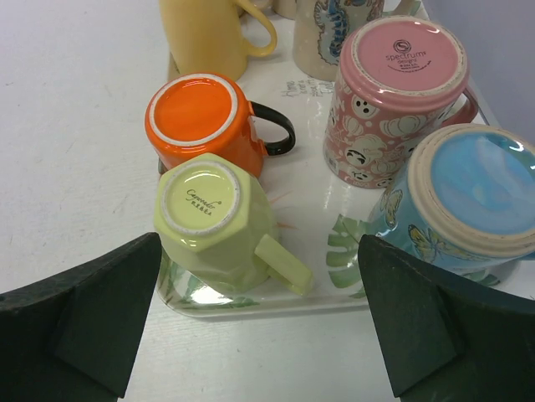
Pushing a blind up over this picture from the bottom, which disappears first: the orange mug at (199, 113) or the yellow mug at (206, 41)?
the orange mug
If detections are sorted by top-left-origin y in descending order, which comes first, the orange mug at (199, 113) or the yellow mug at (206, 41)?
the orange mug
